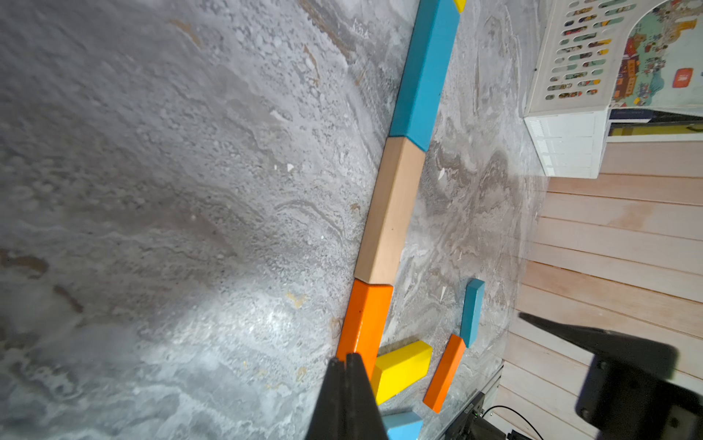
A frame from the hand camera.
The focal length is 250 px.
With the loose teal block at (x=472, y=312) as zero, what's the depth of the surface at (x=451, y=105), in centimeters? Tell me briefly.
-12.2 centimeters.
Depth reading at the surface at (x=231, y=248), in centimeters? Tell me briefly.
10.6 centimeters.
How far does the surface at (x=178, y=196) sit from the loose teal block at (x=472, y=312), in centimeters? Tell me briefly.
Around 36.1 centimeters, point to point.
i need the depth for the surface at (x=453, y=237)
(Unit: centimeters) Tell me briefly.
Looks like 27.3 centimeters.
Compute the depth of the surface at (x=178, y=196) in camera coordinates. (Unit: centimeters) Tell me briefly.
I'd estimate 8.9 centimeters.
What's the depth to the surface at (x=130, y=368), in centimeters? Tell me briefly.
I'd estimate 8.9 centimeters.
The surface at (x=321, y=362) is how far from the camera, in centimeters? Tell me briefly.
The surface at (x=321, y=362) sits about 16.0 centimeters away.
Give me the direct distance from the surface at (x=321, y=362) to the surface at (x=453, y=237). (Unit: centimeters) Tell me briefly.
Around 19.1 centimeters, point to point.
